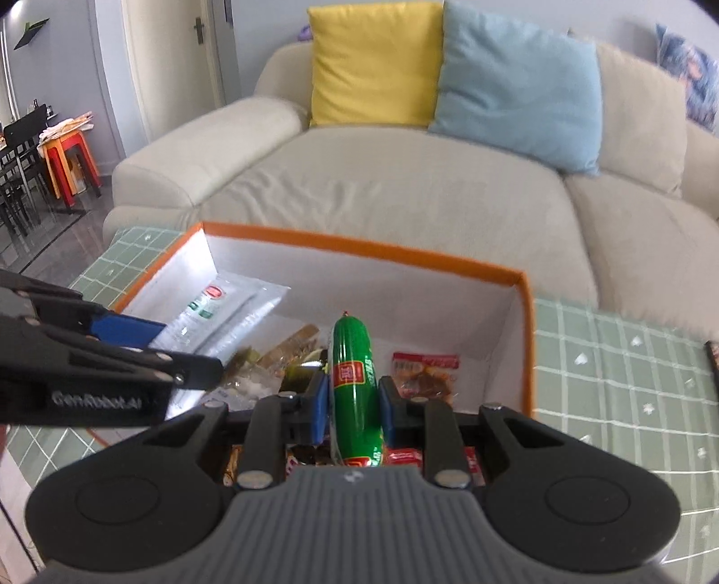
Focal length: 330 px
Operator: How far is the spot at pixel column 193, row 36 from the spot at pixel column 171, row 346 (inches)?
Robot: 109 in
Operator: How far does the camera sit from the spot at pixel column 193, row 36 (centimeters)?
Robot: 171 cm
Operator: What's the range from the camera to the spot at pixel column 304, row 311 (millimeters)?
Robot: 330 mm
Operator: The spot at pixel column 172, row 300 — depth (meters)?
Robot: 0.27 m
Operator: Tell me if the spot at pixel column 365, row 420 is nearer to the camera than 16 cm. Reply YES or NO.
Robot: YES
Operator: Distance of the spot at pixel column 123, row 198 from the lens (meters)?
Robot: 0.62 m
